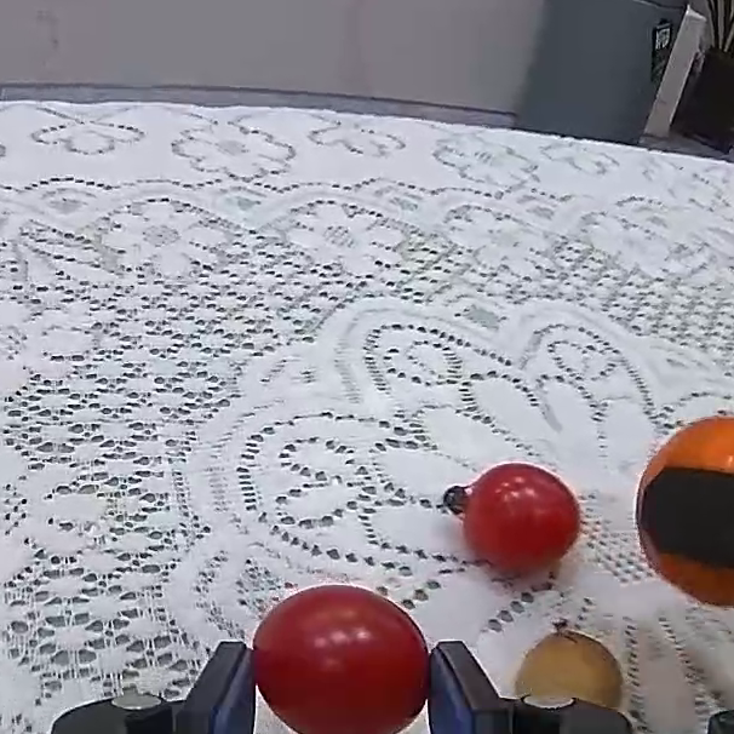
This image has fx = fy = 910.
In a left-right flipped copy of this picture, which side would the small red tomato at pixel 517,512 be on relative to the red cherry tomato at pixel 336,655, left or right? left
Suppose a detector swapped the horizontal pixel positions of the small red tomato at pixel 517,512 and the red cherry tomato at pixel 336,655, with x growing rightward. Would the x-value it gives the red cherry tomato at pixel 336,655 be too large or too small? too large
